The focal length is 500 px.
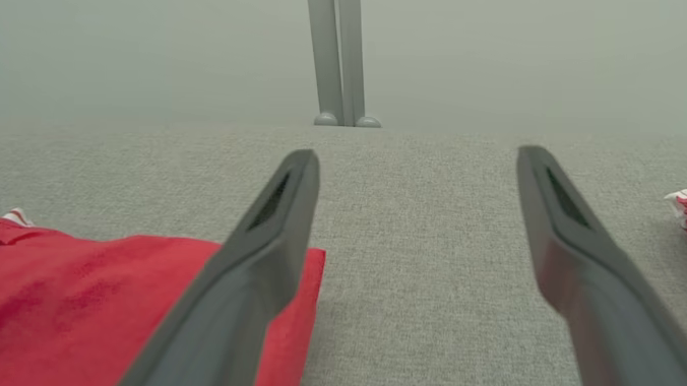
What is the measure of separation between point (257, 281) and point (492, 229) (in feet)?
0.894

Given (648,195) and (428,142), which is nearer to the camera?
(648,195)

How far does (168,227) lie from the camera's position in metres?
0.354

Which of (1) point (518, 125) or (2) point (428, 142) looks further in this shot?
(1) point (518, 125)

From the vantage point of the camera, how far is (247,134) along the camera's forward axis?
19.06 inches

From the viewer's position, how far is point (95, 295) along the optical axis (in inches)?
9.34

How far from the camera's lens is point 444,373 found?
248 mm

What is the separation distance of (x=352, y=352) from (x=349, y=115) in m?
0.577

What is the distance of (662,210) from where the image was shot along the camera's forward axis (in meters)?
0.336

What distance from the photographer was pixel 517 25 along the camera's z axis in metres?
0.661

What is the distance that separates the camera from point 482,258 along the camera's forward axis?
308 millimetres

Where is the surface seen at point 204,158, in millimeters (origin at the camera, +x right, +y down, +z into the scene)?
(-117, -30, 439)

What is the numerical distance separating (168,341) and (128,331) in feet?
0.580

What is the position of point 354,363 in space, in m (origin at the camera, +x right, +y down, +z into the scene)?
(0.006, 0.082, 0.258)

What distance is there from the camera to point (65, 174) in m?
0.428

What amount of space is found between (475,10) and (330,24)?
0.214 metres

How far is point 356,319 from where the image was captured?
0.278 m

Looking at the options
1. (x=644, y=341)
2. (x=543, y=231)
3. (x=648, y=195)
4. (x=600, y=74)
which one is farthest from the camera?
(x=600, y=74)

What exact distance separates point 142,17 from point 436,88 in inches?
18.51

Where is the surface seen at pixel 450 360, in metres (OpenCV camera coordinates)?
(0.053, 0.081, 0.254)

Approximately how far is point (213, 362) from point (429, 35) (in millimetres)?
688

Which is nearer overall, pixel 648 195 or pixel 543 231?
pixel 543 231

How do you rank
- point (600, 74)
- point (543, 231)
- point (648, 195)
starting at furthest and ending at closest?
point (600, 74) > point (648, 195) > point (543, 231)
